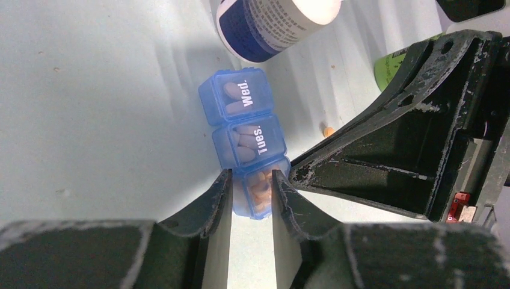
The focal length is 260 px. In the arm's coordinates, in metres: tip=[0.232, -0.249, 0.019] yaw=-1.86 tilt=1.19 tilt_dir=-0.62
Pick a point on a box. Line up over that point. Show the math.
Box: at (234, 93)
Where the gripper would land: (254, 177)
Error right in the image ≈ -0.016 m
Error up in the image ≈ 0.047 m
Image right, in the arm's axes = (cos(yaw), sin(yaw)) = (cos(-1.86), sin(-1.86)) = (-0.285, -0.958)
Image up, in the arm's axes = (-sin(yaw), cos(yaw)) = (0.958, -0.285)
Move = error right × image right + error up × image up = -0.016 × (-0.285, -0.958) + 0.047 × (0.958, -0.285) = (0.050, 0.002) m
New position = tip + move = (0.232, -0.249) + (0.050, 0.002) = (0.282, -0.247) m
Length of the move = √(0.050² + 0.002²) = 0.050 m
Lined up to begin with (within 0.02 m)? 0.050 ≥ 0.02, so no
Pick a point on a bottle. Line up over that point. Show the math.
Bottle: at (261, 25)
Where the gripper would land: (254, 177)
Error right in the image ≈ -0.008 m, after correcting for the viewing angle (in raw pixels, the point is right of the landing spot)
Error up in the image ≈ 0.085 m
Image right, in the arm's axes = (cos(yaw), sin(yaw)) = (cos(-1.86), sin(-1.86)) = (-0.285, -0.958)
Image up, in the arm's axes = (-sin(yaw), cos(yaw)) = (0.958, -0.285)
Move = error right × image right + error up × image up = -0.008 × (-0.285, -0.958) + 0.085 × (0.958, -0.285) = (0.084, -0.017) m
New position = tip + move = (0.232, -0.249) + (0.084, -0.017) = (0.316, -0.266) m
Length of the move = √(0.084² + (-0.017)²) = 0.086 m
Lined up to begin with (within 0.02 m)? 0.086 ≥ 0.02, so no
